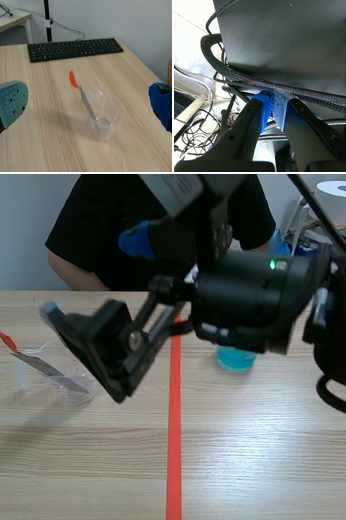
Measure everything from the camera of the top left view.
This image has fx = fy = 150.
Input: Depth-wise, which is further back, the light wooden table at pixel 35,81 or point 143,49? Format: JSON
Output: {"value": "point 143,49"}
Input: Is point 117,104 further away from the camera than point 135,2? Format: JSON
Output: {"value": false}
Input: Along the viewing direction, how far away is point 164,112? Answer in millimetres. Format: JSON
Output: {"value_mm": 91}
